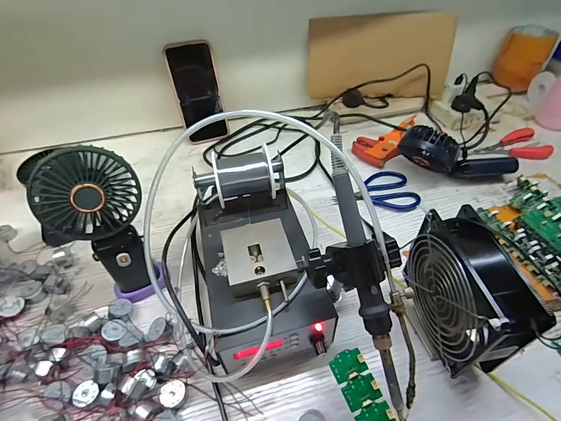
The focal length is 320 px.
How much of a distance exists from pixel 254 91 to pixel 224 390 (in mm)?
560

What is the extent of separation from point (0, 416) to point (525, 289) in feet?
1.522

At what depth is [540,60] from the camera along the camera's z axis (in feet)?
2.046

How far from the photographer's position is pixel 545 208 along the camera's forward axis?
0.417 m

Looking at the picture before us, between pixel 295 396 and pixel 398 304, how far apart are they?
0.498 ft

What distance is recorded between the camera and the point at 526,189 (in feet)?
1.501

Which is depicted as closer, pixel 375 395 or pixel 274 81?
pixel 375 395

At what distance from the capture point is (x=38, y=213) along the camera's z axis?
282mm

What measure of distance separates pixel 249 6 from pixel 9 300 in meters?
0.599

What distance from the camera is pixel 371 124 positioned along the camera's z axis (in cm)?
59.8

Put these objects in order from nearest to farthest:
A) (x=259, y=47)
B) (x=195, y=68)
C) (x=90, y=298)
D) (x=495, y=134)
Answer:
1. (x=90, y=298)
2. (x=495, y=134)
3. (x=259, y=47)
4. (x=195, y=68)

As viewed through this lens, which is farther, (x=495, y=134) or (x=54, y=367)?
(x=495, y=134)

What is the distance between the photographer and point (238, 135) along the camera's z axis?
601 mm

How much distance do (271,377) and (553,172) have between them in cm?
55.9

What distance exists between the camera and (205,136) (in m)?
0.592

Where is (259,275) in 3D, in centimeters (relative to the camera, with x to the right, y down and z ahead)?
(-1.9, 6.0, 29.2)

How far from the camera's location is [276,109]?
68.0cm

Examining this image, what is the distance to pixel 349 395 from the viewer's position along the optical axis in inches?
10.63

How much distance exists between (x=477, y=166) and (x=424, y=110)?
0.214 meters

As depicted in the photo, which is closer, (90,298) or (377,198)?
(90,298)

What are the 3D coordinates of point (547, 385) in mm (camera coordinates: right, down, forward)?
(256, 168, 301)

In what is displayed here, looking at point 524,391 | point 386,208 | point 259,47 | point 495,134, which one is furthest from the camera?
point 259,47

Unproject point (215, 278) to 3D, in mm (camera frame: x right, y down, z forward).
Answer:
(-64, 68, 320)
